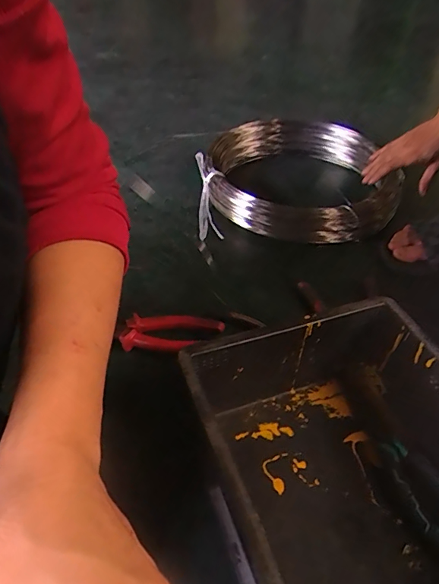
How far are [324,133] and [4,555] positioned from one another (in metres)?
0.962

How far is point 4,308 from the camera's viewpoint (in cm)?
27.9

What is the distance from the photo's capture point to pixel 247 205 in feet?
2.436

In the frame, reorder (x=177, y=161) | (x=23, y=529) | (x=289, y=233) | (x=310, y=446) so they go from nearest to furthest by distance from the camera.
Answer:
(x=23, y=529) → (x=310, y=446) → (x=289, y=233) → (x=177, y=161)

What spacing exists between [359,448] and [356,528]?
0.083 m

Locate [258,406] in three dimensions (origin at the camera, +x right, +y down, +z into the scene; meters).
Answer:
(0.045, 0.133, 0.498)

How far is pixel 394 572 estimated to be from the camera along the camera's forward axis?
1.264ft

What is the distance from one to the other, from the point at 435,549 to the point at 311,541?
114 mm

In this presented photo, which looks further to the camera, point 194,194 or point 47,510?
point 194,194

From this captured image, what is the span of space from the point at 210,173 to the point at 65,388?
66.1cm

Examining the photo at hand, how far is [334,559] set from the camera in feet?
1.283

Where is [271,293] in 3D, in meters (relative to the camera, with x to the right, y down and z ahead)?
(0.078, 0.003, 0.649)

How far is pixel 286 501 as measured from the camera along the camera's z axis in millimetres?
427

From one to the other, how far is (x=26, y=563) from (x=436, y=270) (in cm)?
69.9

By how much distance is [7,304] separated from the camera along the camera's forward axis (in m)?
0.276

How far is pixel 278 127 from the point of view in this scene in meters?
0.884

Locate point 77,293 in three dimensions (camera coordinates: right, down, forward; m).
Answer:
(-0.079, 0.001, 0.240)

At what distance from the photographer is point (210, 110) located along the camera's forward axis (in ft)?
3.974

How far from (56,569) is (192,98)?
1.310 metres

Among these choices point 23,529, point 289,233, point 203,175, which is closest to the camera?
point 23,529

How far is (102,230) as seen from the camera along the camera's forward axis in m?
0.269

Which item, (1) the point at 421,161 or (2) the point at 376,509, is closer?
(2) the point at 376,509

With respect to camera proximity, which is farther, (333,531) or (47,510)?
(333,531)
